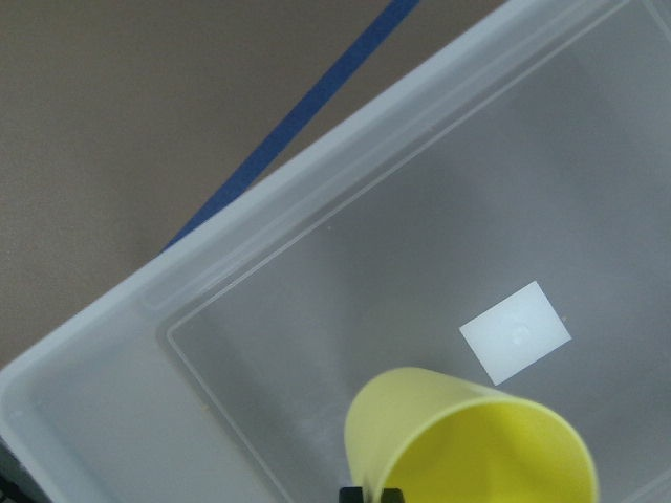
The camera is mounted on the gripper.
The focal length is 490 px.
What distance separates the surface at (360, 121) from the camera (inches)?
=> About 5.6 in from the camera.
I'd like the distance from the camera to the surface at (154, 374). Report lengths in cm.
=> It's about 24.8 cm away.
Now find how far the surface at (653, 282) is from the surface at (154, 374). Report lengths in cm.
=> Around 25.4 cm.
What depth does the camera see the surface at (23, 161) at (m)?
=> 0.243 m or so.
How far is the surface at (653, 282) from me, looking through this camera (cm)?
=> The camera is 24.1 cm from the surface at (653, 282).
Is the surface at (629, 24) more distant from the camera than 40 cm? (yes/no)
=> No
